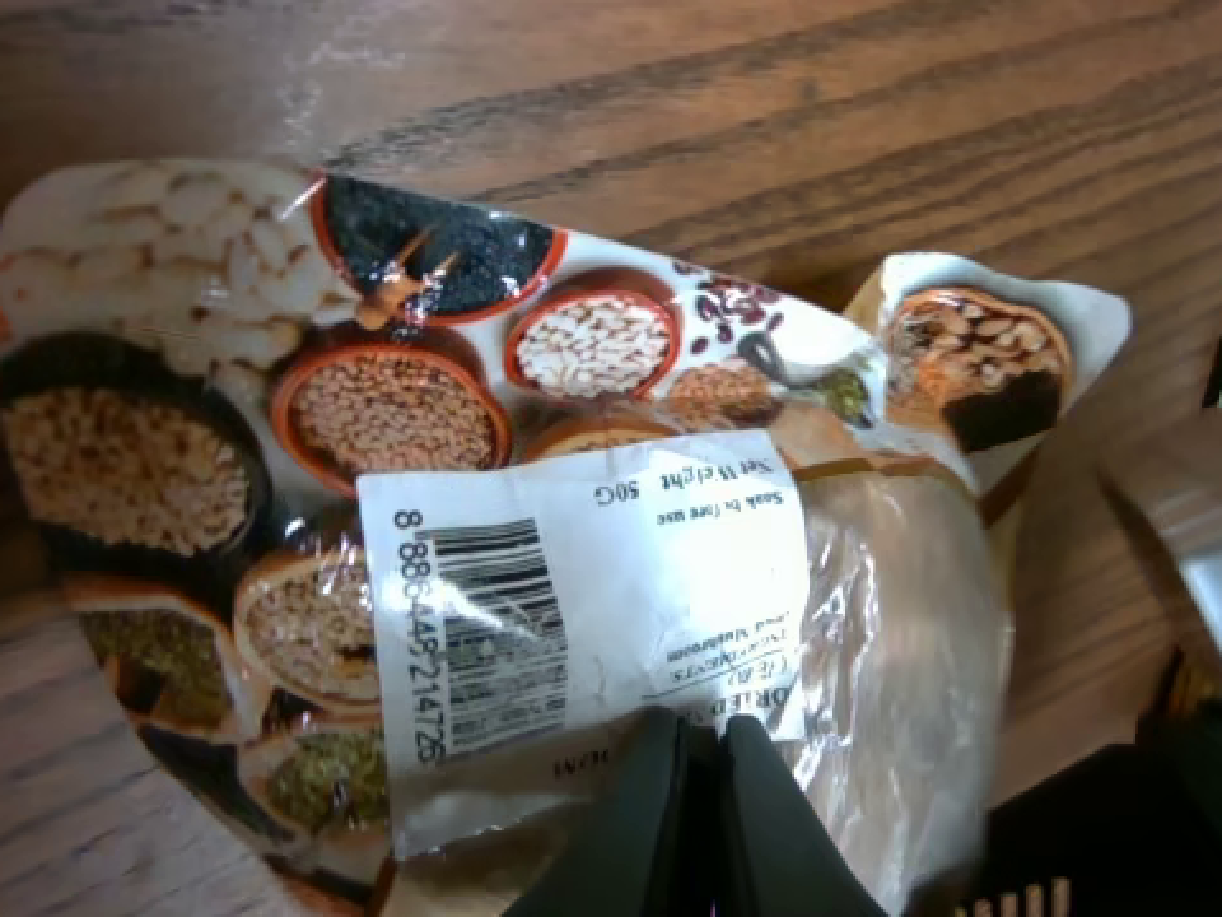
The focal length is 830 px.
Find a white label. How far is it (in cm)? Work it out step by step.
Location: (591, 576)
Endpoints: (378, 649), (805, 597)
Size in pixels = sqrt((805 - 378)**2 + (649 - 597)**2) = 430 px
True size ~ 5.1 cm
Depth = focal length * true size / size in pixels = 830 * 5.1 / 430 = 9.8 cm
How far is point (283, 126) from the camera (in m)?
0.090
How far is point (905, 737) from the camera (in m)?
0.123
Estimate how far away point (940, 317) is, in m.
0.135
